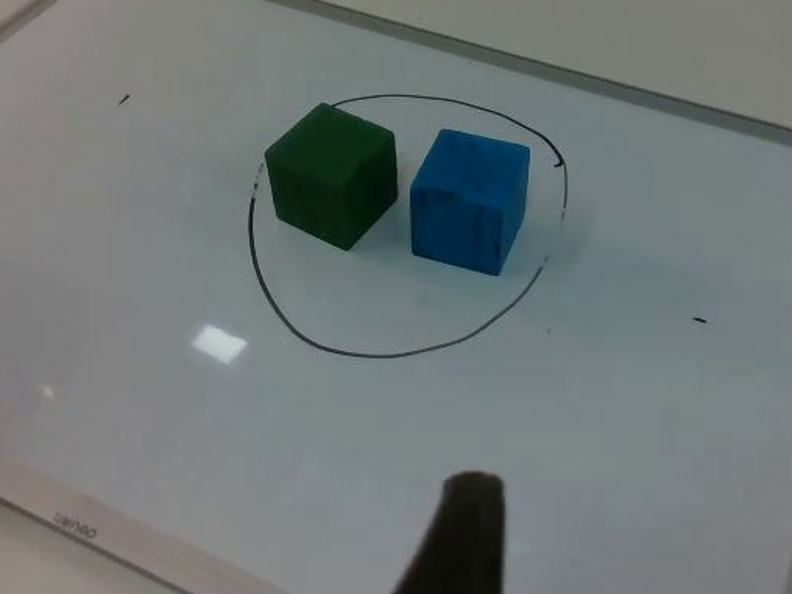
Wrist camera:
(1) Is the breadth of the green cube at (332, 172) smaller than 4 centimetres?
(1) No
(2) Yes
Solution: 1
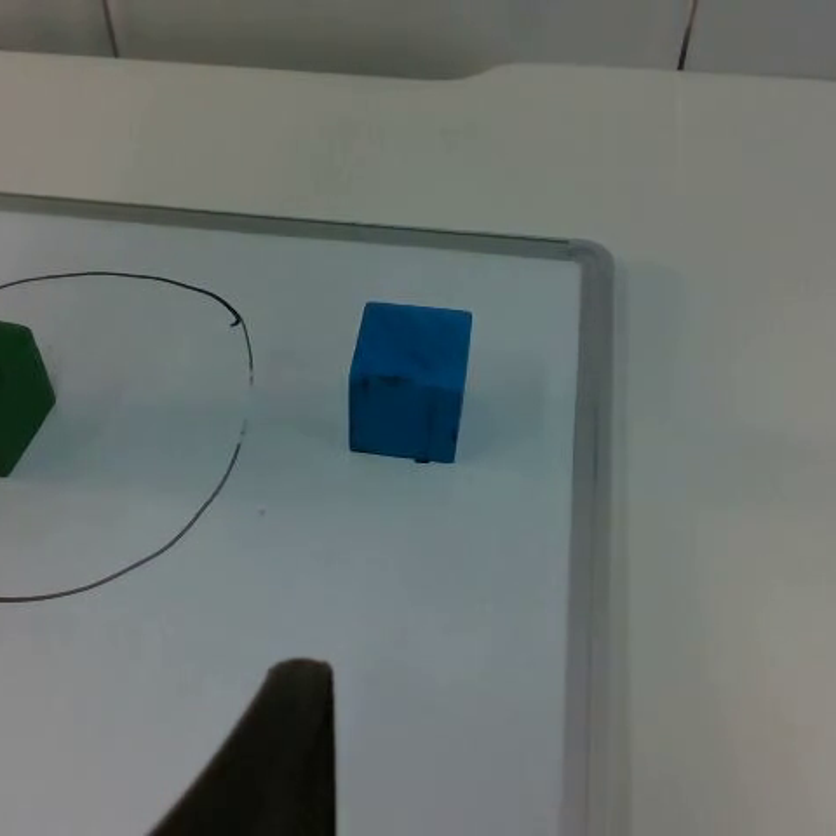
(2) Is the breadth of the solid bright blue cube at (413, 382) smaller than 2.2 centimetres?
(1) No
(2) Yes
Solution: 1
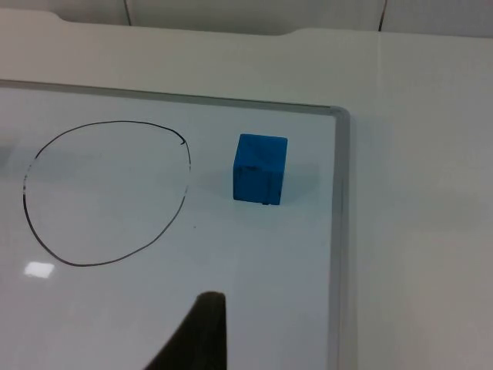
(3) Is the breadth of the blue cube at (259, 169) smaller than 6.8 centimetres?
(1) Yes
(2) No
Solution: 1
